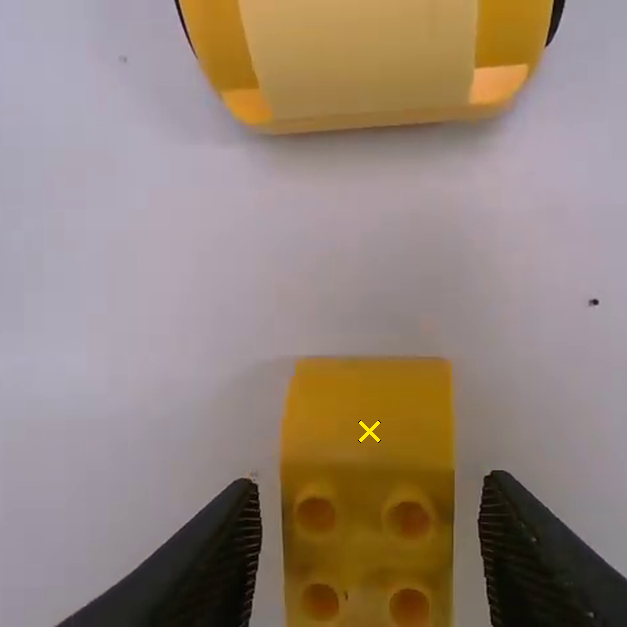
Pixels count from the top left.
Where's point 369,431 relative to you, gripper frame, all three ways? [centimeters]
Left: 0.0 centimeters, up: 1.6 centimeters, forward: 0.1 centimeters
